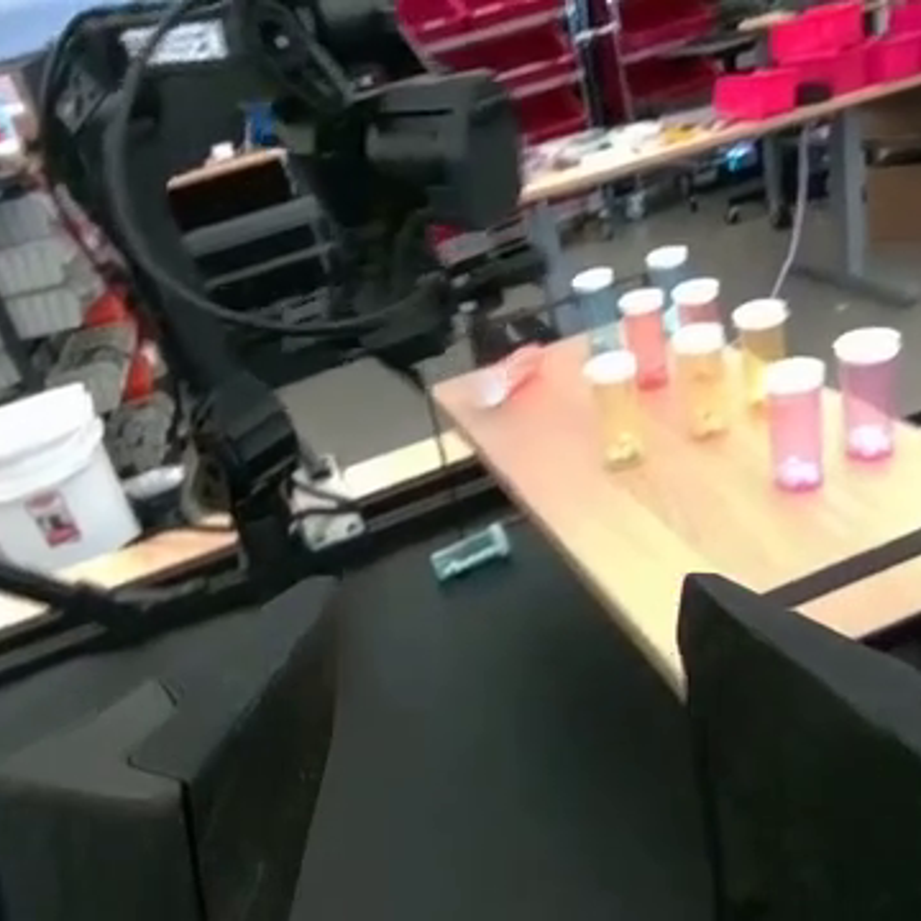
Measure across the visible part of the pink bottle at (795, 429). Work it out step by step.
Actual size ≈ 6.4 cm
Edge pixels: (795, 359), (795, 489)
Size in the image = 489 - 359 = 130 px
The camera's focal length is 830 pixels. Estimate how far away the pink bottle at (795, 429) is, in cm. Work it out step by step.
Depth = focal length * actual size / size in the image = 830 * 6.4 / 130 = 40.9 cm
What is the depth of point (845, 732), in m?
0.070
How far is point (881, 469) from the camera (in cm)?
40.3
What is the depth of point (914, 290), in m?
2.930
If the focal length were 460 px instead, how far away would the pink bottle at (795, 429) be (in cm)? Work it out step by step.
Depth = focal length * actual size / size in the image = 460 * 6.4 / 130 = 22.6 cm
